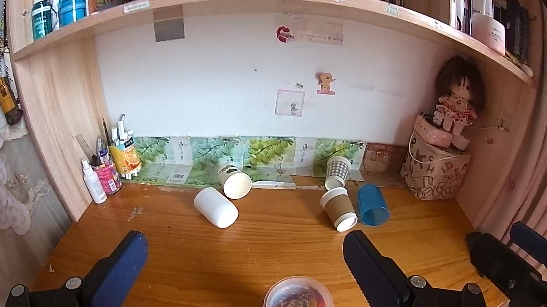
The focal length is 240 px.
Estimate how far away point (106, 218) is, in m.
0.527
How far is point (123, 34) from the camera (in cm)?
50.9
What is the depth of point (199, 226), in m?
0.517
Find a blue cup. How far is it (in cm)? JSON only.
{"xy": [372, 207], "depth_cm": 46.8}
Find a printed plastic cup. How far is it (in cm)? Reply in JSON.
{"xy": [296, 287], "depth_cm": 29.6}
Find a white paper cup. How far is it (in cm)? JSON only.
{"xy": [211, 203], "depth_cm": 50.7}
